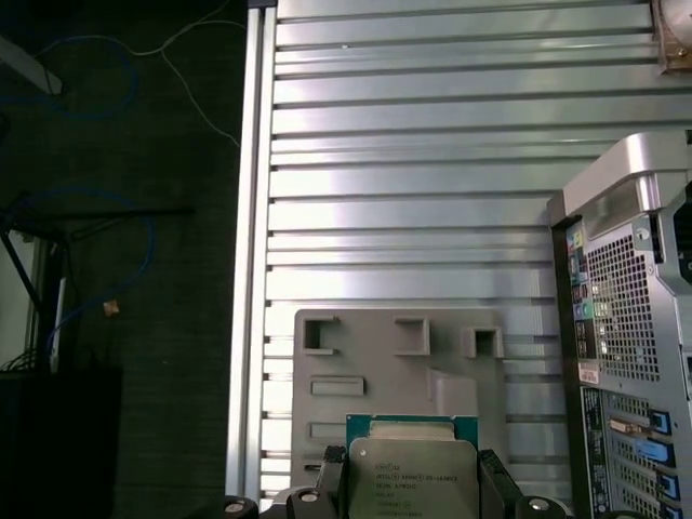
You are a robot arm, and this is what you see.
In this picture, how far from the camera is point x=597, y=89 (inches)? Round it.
The camera is 19 in from point x=597, y=89.
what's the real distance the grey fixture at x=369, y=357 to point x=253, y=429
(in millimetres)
The distance is about 146 mm.
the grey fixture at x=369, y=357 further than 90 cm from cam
no
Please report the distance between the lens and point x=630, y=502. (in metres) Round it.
The camera is 0.37 m from point x=630, y=502.
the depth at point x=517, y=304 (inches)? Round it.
I'd say 18 in.
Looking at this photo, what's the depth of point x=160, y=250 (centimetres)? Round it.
About 138 cm from the camera.
